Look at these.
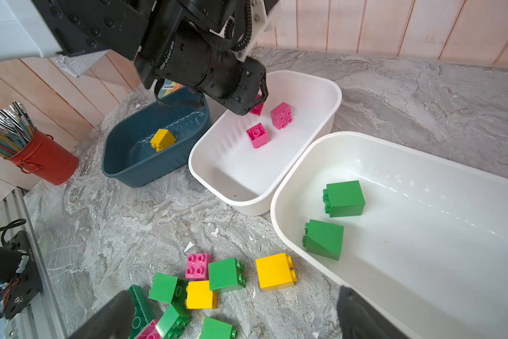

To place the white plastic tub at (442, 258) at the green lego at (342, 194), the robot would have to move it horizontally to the left in the image.
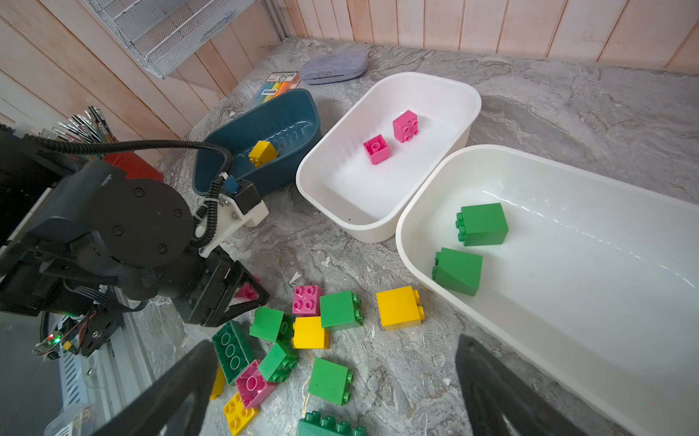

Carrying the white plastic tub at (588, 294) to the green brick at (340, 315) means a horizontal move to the left in the frame.
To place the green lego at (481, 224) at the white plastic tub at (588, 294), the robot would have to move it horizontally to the right in the image.
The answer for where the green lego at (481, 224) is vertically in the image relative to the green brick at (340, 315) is up.
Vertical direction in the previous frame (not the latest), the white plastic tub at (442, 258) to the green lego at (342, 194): up.
